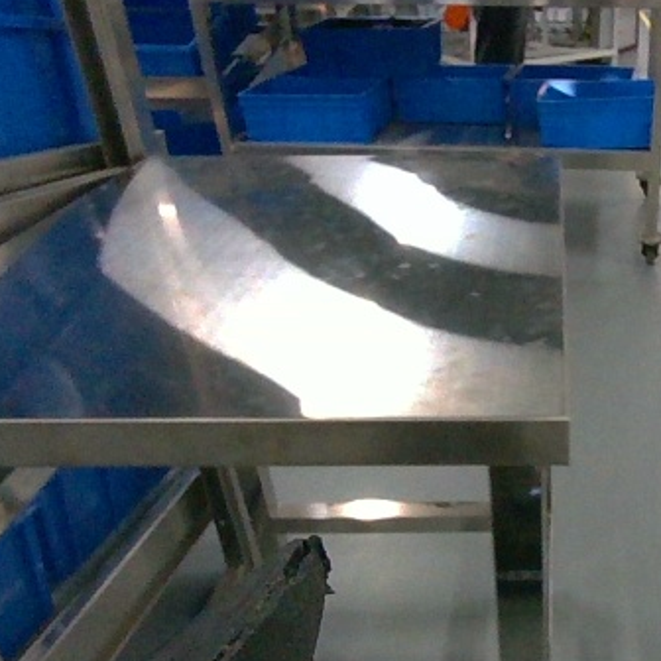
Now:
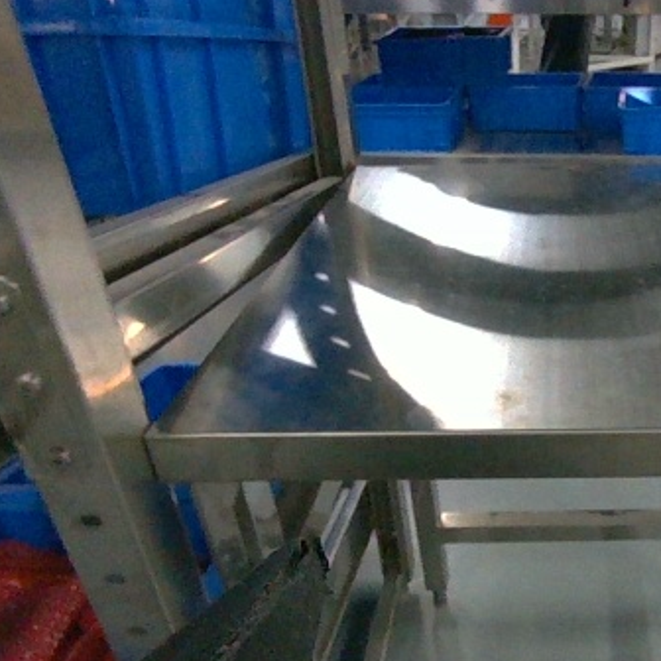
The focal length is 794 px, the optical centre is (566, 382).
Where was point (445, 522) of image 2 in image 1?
[279, 512]
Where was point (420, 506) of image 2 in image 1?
[251, 496]
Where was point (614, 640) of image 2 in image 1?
[451, 630]
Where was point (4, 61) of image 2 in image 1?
out of view
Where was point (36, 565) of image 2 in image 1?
out of view
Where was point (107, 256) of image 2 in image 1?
out of view
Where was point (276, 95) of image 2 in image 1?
[55, 84]
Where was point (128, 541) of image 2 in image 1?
out of view
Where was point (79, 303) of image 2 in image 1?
out of view
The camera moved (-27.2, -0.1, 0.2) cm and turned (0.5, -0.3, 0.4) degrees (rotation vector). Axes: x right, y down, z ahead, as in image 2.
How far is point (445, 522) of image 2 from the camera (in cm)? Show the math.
In image 1: (279, 512)
Lens distortion: small
With the camera's turn undone = (279, 512) rotated by (-0.5, 0.3, -0.4) degrees = (284, 521)
Parallax in x = 284 − 445 = -161 px
Pixels from centre = 284 − 566 = -282 px
Depth = (focal length × move right − pixels from centre × move ahead) ÷ parallax = (794 × (-27.2) − (-282) × 0.2) ÷ (-161) = (-21596.8 − (-56.4)) ÷ (-161) = -21540.4 ÷ (-161) = 133.8 cm
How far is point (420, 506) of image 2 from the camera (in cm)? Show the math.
In image 1: (251, 496)
Lens distortion: small
With the camera's turn undone = (251, 496) rotated by (-0.5, 0.3, -0.4) degrees = (256, 505)
Parallax in x = 256 − 420 = -164 px
Pixels from centre = 256 − 566 = -310 px
Depth = (focal length × move right − pixels from centre × move ahead) ÷ parallax = (794 × (-27.2) − (-310) × 0.2) ÷ (-164) = (-21596.8 − (-62)) ÷ (-164) = -21534.8 ÷ (-164) = 131.3 cm
